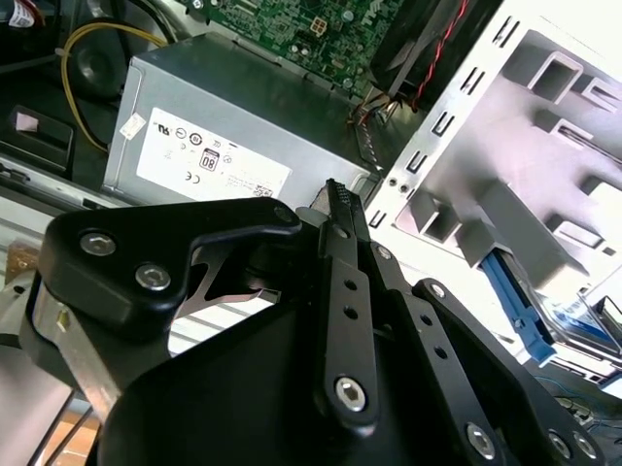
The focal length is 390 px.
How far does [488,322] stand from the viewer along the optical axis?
48.0 centimetres

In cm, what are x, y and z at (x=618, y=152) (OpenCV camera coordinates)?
(28.5, -7.2, 35.2)

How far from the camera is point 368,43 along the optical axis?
30.2cm

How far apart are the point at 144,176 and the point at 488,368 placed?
195mm

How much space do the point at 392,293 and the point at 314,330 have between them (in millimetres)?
32

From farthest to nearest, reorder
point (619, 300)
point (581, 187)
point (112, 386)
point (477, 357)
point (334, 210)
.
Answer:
point (619, 300) → point (581, 187) → point (334, 210) → point (477, 357) → point (112, 386)

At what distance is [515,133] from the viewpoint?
1.139ft

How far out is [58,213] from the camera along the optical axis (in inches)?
8.57

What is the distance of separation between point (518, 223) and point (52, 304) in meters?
0.333

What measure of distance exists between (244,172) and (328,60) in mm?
152

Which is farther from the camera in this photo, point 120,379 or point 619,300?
point 619,300

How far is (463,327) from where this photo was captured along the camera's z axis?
4.06 inches

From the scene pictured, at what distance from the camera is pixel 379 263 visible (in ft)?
0.380

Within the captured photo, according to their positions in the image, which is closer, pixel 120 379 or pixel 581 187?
pixel 120 379

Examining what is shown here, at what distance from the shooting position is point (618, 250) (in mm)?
417

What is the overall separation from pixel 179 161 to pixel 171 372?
0.169 m

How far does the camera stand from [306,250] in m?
0.114

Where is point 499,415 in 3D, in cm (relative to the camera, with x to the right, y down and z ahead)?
(4.3, 4.2, 8.6)

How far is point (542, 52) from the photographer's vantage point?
0.287 m

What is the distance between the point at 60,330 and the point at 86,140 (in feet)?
0.804

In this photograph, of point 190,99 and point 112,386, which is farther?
point 190,99

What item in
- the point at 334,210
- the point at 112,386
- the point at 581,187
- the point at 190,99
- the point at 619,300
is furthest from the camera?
the point at 619,300

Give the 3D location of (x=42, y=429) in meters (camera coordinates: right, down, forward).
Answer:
(-0.287, 0.214, 0.408)
